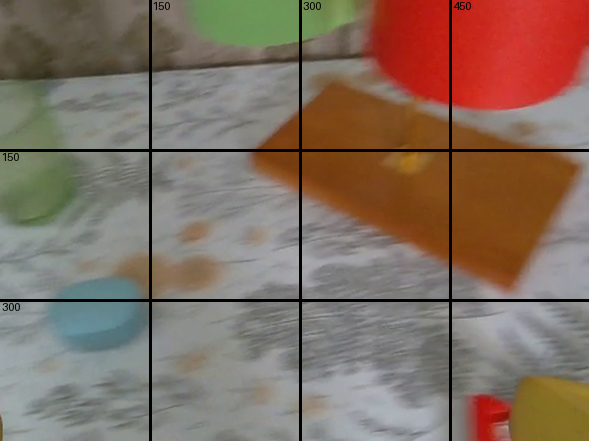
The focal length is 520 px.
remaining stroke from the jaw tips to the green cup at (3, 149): 261 mm.
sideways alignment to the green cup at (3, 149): Left: 164 mm.
